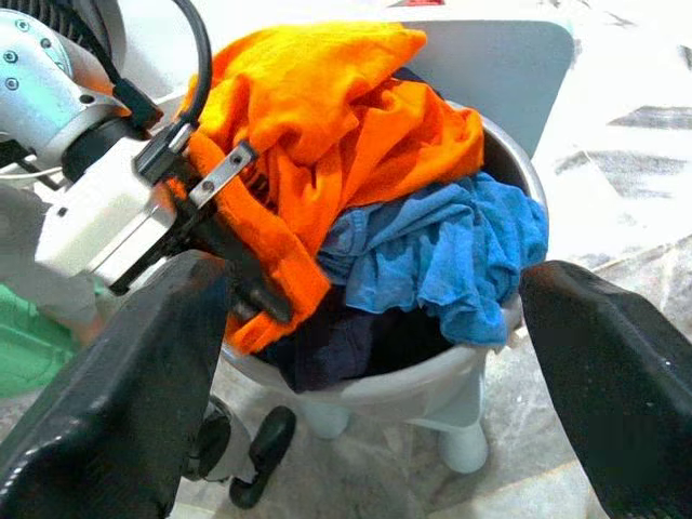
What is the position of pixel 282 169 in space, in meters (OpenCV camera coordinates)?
(-0.037, -0.052, 0.261)

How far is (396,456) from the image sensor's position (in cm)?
76.7

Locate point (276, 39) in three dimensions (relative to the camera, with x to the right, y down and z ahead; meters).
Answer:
(-0.048, -0.152, 0.304)

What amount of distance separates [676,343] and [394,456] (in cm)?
78.1

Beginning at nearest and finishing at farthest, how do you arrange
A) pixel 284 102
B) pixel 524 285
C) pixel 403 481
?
pixel 524 285
pixel 284 102
pixel 403 481

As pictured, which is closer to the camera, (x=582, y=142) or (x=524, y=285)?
(x=524, y=285)

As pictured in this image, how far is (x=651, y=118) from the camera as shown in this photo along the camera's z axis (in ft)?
3.350

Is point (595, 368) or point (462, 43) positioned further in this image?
point (462, 43)

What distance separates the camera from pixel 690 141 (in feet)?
3.185

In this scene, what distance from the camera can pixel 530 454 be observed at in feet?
2.363

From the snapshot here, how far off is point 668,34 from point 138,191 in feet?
4.759

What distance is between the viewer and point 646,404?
0.204 ft

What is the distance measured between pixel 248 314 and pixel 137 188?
0.331ft

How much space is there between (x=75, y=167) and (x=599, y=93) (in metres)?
1.219

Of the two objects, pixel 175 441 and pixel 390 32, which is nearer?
pixel 175 441

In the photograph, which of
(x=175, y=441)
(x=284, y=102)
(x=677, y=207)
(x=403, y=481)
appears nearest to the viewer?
(x=175, y=441)

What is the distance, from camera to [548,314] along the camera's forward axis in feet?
0.294

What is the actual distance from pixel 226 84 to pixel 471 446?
634 mm

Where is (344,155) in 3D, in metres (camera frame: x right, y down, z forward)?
(0.000, -0.066, 0.285)

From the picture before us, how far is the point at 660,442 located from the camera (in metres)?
0.061

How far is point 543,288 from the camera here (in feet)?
0.300

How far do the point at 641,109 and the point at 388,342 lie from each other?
3.496ft

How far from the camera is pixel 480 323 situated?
289 mm
